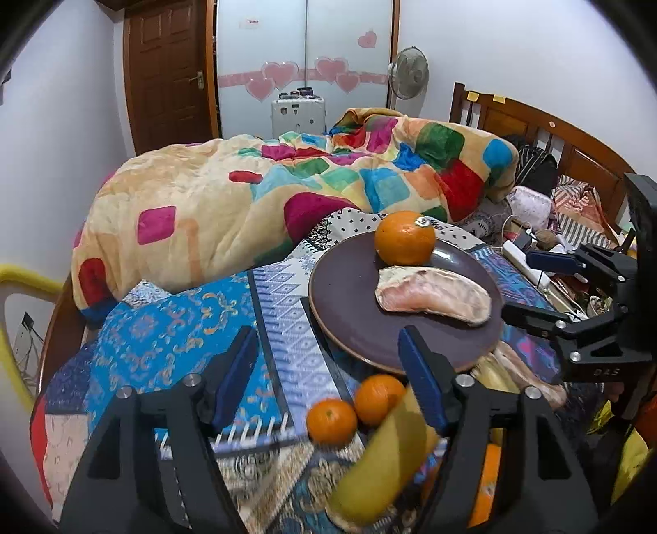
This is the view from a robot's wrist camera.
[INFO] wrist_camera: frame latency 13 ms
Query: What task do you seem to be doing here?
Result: I seem to be handling fruit on and around a plate on a bed.
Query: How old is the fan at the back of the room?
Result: I can't tell the fan's age from a photo.
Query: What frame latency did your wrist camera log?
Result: The logged frame latency was 13 ms.
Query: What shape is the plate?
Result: The plate is round.
Query: How far does the camera sit from the bright patchwork blanket at <246, 197> in millimeters? Tell me briefly.
Result: Approximately 480 millimeters.
Query: Quick one: depth of the surface at <373, 143> in millimeters? Answer in a sentence.
Result: It's 834 millimeters away.
